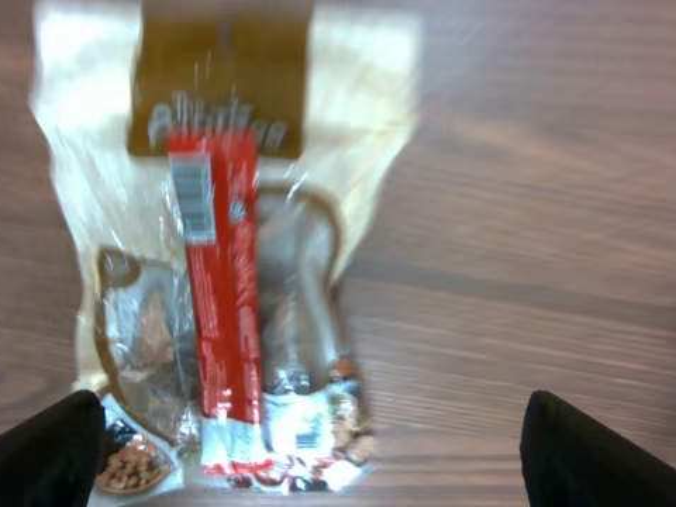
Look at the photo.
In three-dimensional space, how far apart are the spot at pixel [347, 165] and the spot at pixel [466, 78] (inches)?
2.6
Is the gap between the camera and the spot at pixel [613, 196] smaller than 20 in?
Yes.
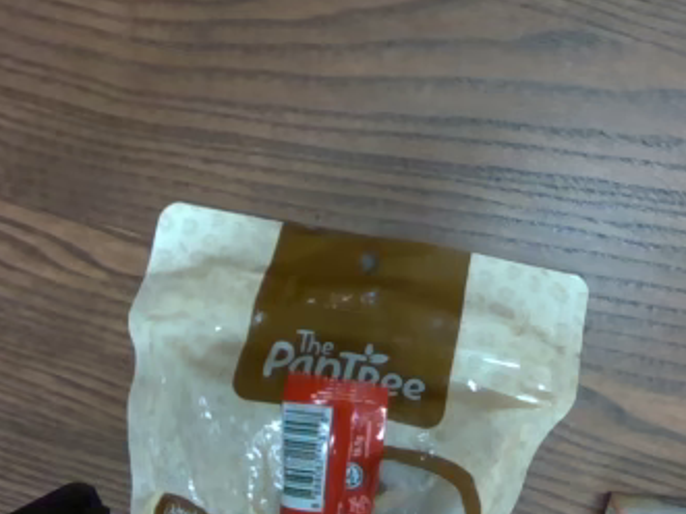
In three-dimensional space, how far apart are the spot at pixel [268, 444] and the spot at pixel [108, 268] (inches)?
3.6
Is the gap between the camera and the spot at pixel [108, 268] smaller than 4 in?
No.
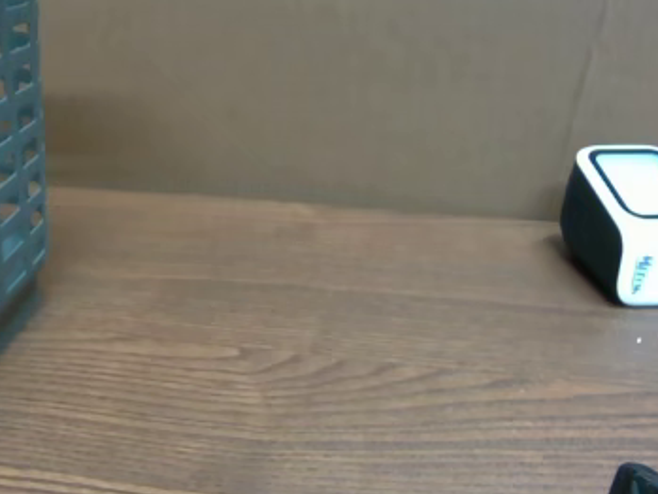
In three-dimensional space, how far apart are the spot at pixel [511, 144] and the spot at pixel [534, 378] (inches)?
10.8
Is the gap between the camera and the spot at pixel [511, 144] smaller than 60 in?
Yes.
